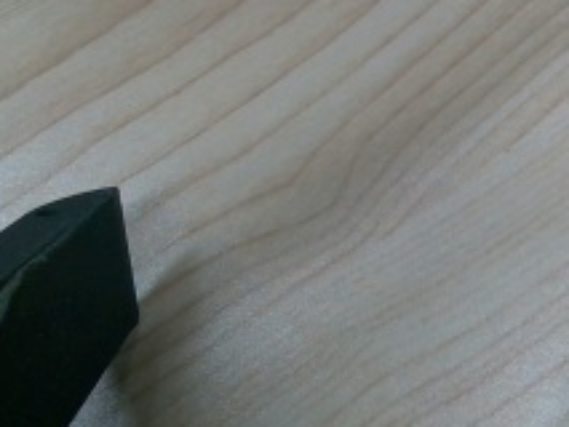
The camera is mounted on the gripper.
How much distance separates the camera from the spot at pixel [386, 49]? Reply in plain English.
Answer: About 8.9 centimeters.
If I drew a straight line from the spot at pixel [386, 49] to the spot at pixel [407, 246], how long would it be? Reply in plain English.
Answer: Best guess: 3.3 centimeters.
How far away does the spot at pixel [132, 20] sit from the point where this was shot? Reply in plain English.
Answer: 9.7 centimeters, roughly.
i need the depth for the spot at pixel [428, 265]
Reply in plain English.
Answer: Roughly 7.5 centimeters from the viewpoint.
Could you estimate how far the spot at pixel [407, 246] is from the camera? Reply in plain English.
Answer: The depth is 7.6 centimeters.
Where along the depth axis is the spot at pixel [324, 150], counting from the camera? Reply in plain English.
Answer: 8.4 centimeters or so.
How far away from the viewer does the spot at pixel [265, 310] sit? Reply in plain English.
Answer: I'd say 7.5 centimeters.
Quick one: depth of the spot at pixel [292, 174]? Reply in plain English.
Answer: 8.3 centimeters or so.
